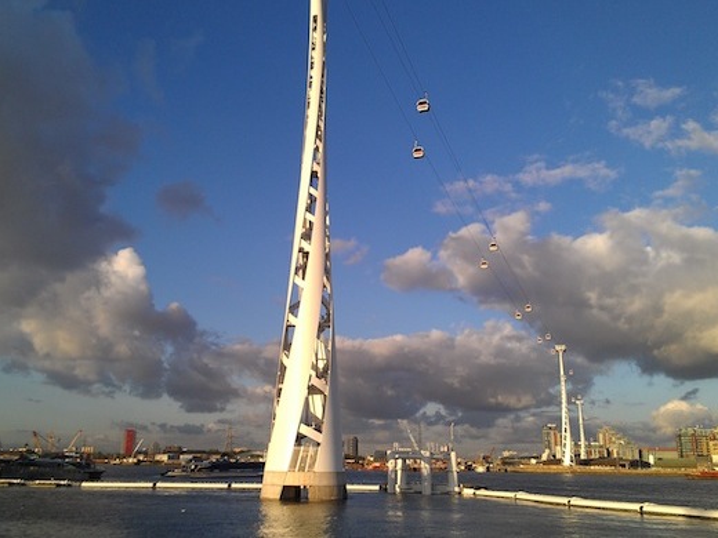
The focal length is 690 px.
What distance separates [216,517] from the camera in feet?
180

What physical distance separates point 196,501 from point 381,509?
78.6 ft

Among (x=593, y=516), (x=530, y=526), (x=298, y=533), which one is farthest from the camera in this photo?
(x=593, y=516)

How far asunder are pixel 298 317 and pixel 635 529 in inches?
1271

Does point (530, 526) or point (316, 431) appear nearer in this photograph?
point (530, 526)

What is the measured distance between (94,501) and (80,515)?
58.6 feet

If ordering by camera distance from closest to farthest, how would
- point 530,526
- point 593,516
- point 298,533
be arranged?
point 298,533 → point 530,526 → point 593,516

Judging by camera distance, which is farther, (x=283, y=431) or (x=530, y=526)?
(x=283, y=431)

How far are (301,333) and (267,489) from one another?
15.1 m

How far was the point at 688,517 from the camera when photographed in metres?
59.0

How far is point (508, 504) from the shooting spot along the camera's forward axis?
247 feet

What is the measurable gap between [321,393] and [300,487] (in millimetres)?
9295

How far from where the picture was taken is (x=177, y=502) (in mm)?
73404

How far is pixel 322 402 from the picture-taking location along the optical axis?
64.2 m

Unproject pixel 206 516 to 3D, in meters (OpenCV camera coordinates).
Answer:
(-12.44, 20.19, 56.34)

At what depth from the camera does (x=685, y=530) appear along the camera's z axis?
1906 inches

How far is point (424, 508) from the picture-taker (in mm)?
65302

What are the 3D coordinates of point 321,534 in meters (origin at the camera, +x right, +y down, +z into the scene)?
(-2.30, 16.02, 41.73)

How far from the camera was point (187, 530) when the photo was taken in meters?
46.1

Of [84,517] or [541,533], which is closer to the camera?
[541,533]

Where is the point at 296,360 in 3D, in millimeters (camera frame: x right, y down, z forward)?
(-5694, 8298, 62548)

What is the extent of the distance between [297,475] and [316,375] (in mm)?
8993

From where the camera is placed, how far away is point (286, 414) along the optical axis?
6217 cm
